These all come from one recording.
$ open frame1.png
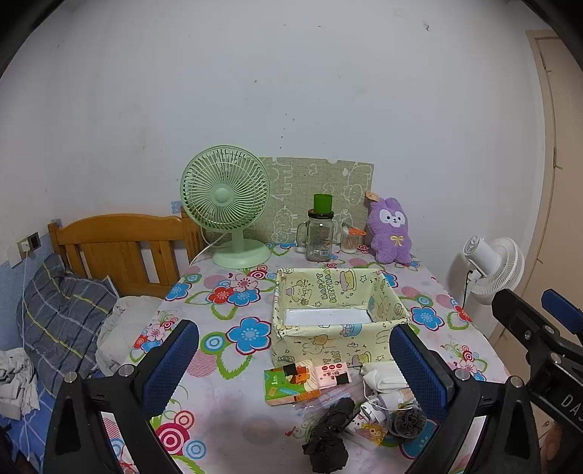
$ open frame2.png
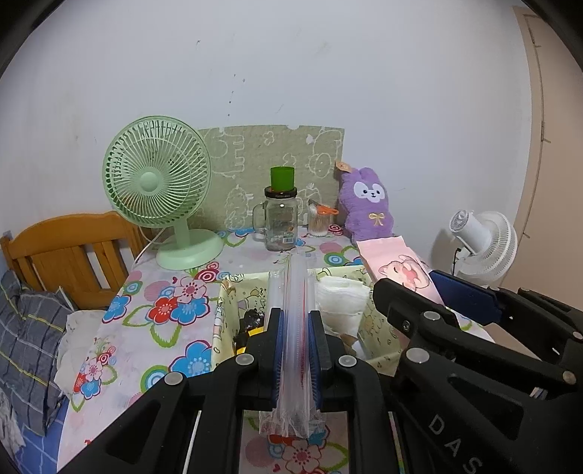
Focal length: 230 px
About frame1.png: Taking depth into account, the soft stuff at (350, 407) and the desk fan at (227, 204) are 458 mm apart.
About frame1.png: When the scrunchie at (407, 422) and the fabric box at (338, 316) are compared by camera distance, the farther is the fabric box.
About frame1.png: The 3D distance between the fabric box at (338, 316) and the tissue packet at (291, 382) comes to 186 mm.
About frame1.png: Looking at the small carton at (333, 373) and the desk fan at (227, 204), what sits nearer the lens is the small carton.
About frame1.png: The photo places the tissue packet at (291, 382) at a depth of 256 mm.
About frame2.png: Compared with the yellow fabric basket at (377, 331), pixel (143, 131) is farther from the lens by 44 mm.
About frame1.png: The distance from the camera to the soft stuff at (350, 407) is 213 mm.
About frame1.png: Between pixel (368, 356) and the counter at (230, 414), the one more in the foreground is the counter at (230, 414).
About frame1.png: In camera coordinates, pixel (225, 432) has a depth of 204 mm.
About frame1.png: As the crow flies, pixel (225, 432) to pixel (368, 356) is 232 mm.
